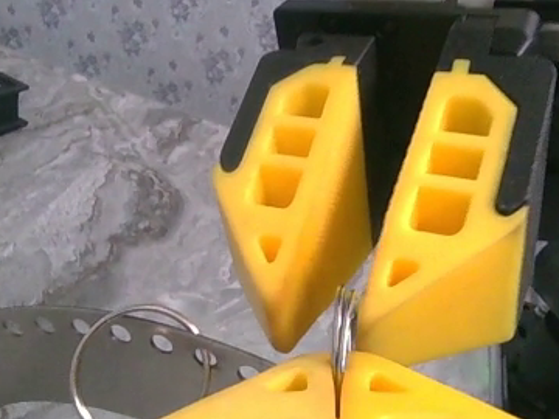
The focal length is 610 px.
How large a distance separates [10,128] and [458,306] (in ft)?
1.878

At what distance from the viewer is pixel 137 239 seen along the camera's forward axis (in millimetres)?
512

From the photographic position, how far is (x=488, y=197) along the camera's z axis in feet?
0.373

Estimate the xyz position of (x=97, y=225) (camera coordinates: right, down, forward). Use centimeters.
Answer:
(-14.9, 1.3, 51.6)

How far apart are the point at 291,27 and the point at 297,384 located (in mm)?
109

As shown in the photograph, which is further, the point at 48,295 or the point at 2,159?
the point at 2,159

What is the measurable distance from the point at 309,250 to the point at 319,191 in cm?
1.3

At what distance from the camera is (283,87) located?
0.143 meters

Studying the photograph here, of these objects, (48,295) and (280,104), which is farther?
(48,295)

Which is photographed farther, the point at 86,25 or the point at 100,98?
the point at 86,25

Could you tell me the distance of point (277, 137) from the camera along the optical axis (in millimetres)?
137

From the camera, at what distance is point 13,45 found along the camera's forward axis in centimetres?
83.6

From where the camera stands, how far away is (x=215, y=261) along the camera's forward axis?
0.511 metres

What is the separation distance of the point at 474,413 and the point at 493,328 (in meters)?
0.052

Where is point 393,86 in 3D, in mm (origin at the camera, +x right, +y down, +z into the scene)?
(31, -34, 162)

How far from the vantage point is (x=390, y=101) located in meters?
0.165

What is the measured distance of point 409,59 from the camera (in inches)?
6.13
